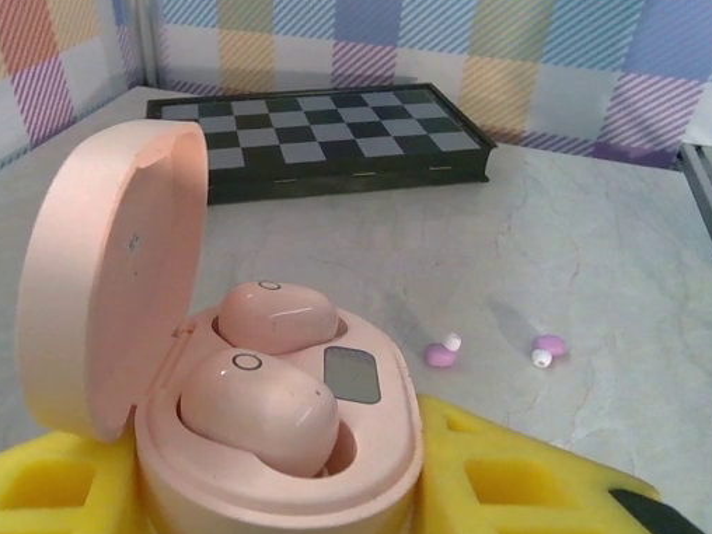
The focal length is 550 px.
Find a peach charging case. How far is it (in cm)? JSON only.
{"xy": [110, 345], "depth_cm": 6.5}
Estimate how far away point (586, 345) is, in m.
0.391
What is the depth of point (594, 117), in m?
0.675
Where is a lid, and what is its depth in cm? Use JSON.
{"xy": [129, 173], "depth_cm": 5.9}
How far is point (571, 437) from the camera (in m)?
0.330
